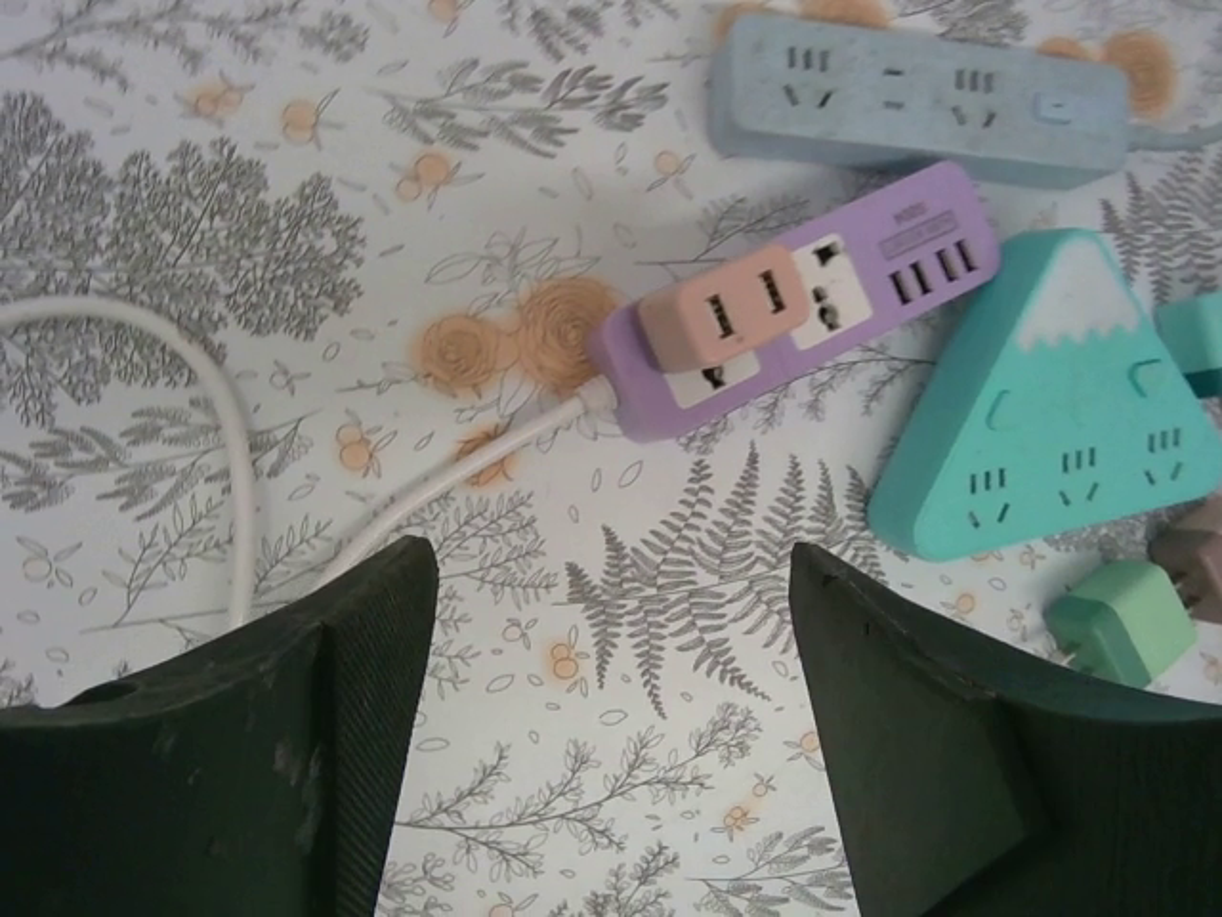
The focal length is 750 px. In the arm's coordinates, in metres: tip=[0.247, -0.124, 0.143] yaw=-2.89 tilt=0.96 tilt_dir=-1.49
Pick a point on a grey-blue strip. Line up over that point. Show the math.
Grey-blue strip: pixel (907, 94)
Going straight down, the gripper lands at: (529, 534)
Error right in the picture: about 0.139 m
Error up in the picture: about 0.166 m
Picture right, in the arm's axes = (cos(yaw), sin(yaw)) = (cos(-2.89), sin(-2.89)) = (-0.969, -0.249)
Picture up, in the arm's axes = (-sin(yaw), cos(yaw)) = (0.249, -0.969)
Move = error right * picture right + error up * picture up = 0.139 * (-0.969, -0.249) + 0.166 * (0.249, -0.969) = (-0.093, -0.195) m
Goal = tip + move = (0.247, -0.124) + (-0.093, -0.195) = (0.154, -0.319) m
Length of the move = sqrt((-0.093)^2 + (-0.195)^2) = 0.216 m
Lined up before moving (within 0.02 m)? 0.216 >= 0.02, so no
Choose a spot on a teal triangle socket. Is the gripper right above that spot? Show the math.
Teal triangle socket: pixel (1039, 413)
Going straight down, the gripper lands at: (529, 534)
Error right in the picture: about 0.188 m
Error up in the picture: about 0.045 m
Picture right, in the arm's axes = (cos(yaw), sin(yaw)) = (cos(-2.89), sin(-2.89)) = (-0.969, -0.249)
Picture up, in the arm's axes = (-sin(yaw), cos(yaw)) = (0.249, -0.969)
Move = error right * picture right + error up * picture up = 0.188 * (-0.969, -0.249) + 0.045 * (0.249, -0.969) = (-0.171, -0.090) m
Goal = tip + move = (0.247, -0.124) + (-0.171, -0.090) = (0.076, -0.214) m
Length of the move = sqrt((-0.171)^2 + (-0.090)^2) = 0.193 m
Lined up (within 0.02 m)? 0.193 >= 0.02, so no
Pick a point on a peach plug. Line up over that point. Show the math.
Peach plug: pixel (722, 310)
Going straight down, the gripper lands at: (529, 534)
Error right in the picture: about 0.046 m
Error up in the picture: about 0.066 m
Picture right, in the arm's axes = (cos(yaw), sin(yaw)) = (cos(-2.89), sin(-2.89)) = (-0.969, -0.249)
Picture up, in the arm's axes = (-sin(yaw), cos(yaw)) = (0.249, -0.969)
Move = error right * picture right + error up * picture up = 0.046 * (-0.969, -0.249) + 0.066 * (0.249, -0.969) = (-0.028, -0.075) m
Goal = tip + move = (0.247, -0.124) + (-0.028, -0.075) = (0.219, -0.199) m
Length of the move = sqrt((-0.028)^2 + (-0.075)^2) = 0.080 m
Lined up before moving (within 0.02 m)? 0.080 >= 0.02, so no
